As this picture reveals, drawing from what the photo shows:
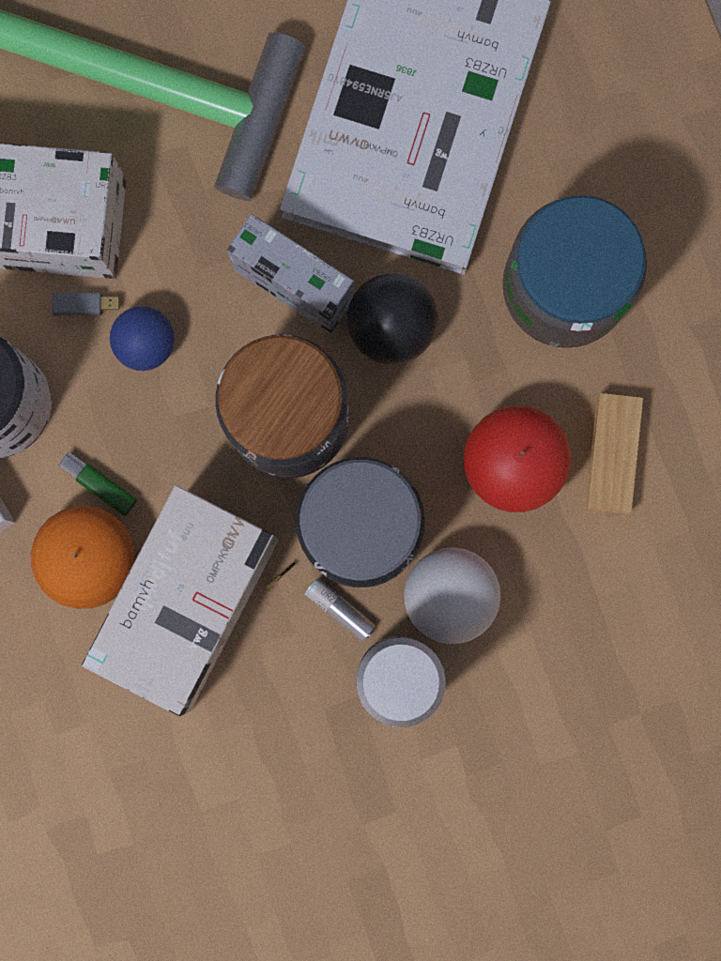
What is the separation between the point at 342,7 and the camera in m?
1.29

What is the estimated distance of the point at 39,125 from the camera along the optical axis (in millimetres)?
1282

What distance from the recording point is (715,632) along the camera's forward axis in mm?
1255

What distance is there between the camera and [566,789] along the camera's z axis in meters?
1.25

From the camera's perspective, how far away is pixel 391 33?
49.59 inches

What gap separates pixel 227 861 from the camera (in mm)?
1245

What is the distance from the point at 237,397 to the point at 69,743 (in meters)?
0.28

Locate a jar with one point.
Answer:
(360,522)

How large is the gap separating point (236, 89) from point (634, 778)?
52.9cm

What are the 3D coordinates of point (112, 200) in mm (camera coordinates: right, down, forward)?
(-161, -182, 1225)

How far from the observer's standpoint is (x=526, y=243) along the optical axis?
1.17 m

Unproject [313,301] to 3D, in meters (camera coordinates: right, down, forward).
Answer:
(-0.030, -0.113, 1.197)

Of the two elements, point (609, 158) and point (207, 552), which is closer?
point (207, 552)

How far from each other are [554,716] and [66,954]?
0.36 meters

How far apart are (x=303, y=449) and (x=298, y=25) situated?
1.074 feet

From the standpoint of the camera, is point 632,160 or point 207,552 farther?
point 632,160

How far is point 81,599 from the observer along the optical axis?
1.21 meters
